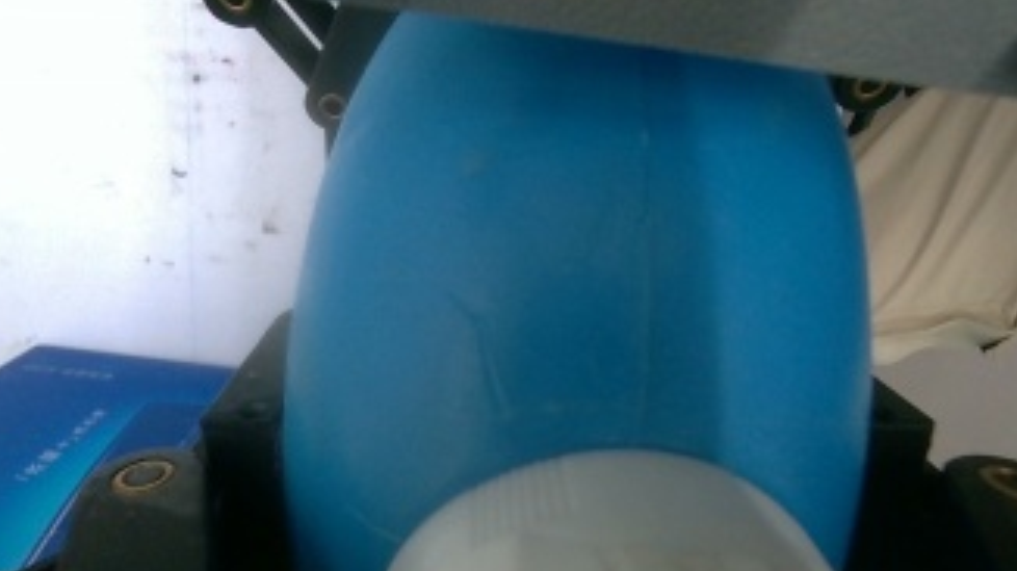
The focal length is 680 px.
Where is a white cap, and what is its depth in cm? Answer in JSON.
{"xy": [616, 563], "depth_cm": 4.9}
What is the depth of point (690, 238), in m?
0.064
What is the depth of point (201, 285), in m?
0.352
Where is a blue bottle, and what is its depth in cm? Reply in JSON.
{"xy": [584, 282], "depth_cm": 6.4}
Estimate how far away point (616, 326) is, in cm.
6.3
